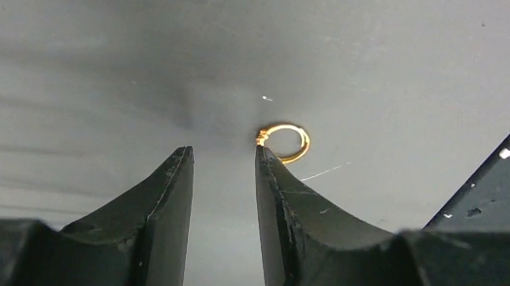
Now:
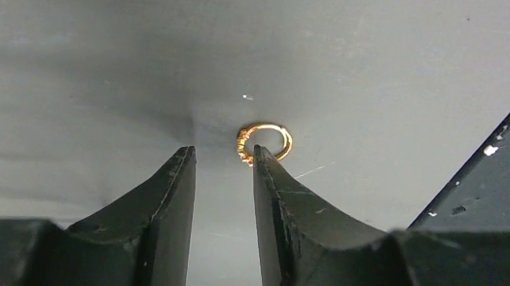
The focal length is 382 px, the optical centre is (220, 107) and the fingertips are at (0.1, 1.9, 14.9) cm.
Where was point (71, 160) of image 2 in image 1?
[98, 154]
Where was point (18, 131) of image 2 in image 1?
[50, 127]
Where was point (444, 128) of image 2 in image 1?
[459, 131]
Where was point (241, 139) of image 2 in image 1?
[260, 138]
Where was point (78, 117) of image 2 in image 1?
[105, 114]
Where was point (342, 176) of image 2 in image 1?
[357, 176]
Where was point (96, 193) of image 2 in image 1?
[120, 186]
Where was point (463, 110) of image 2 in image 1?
[478, 113]
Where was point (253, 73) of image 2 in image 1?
[271, 75]
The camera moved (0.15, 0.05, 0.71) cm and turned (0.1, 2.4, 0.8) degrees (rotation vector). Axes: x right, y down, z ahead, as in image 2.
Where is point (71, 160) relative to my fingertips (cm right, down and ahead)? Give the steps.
Same point in image 1: (98, 154)
Lens distortion: small
Without the rotation = (98, 154) rotated by (-0.1, -2.4, -0.8) degrees = (81, 157)
Disparity in x = 81 - 71 = 10 px
Pixels from centre = 81 - 220 = -139 px
Depth = (focal length * move right - pixels from centre * move ahead) / disparity = (382 * 0.15 - (-139) * 0.71) / 10 = (57.3 - (-98.69)) / 10 = 155.99 / 10 = 15.6 cm
Right of the camera = (x - centre x) * depth / focal length = (71 - 220) * 15.6 / 382 = -6.1 cm
Down from the camera = (y - centre y) * depth / focal length = (160 - 107) * 15.6 / 382 = 2.2 cm
Offset = (right, down, depth) - fingertips = (-6.1, 2.2, 15.6) - (0.1, 1.9, 14.9) = (-6.2, 0.3, 0.7) cm
Between the fingers? no
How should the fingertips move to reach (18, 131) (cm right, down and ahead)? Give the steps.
Same point in image 1: (50, 127)
Lens distortion: small
Without the rotation = (50, 127) rotated by (-0.1, -2.4, -0.8) degrees = (31, 131)
Disparity in x = 31 - 18 = 13 px
Pixels from centre = 31 - 220 = -189 px
Depth = (focal length * move right - pixels from centre * move ahead) / disparity = (382 * 0.15 - (-189) * 0.71) / 13 = (57.3 - (-134.19)) / 13 = 191.49 / 13 = 14.7 cm
Right of the camera = (x - centre x) * depth / focal length = (18 - 220) * 14.7 / 382 = -7.8 cm
Down from the camera = (y - centre y) * depth / focal length = (131 - 107) * 14.7 / 382 = 0.9 cm
Offset = (right, down, depth) - fingertips = (-7.8, 0.9, 14.7) - (0.1, 1.9, 14.9) = (-7.9, -1.0, -0.2) cm
Between the fingers? no
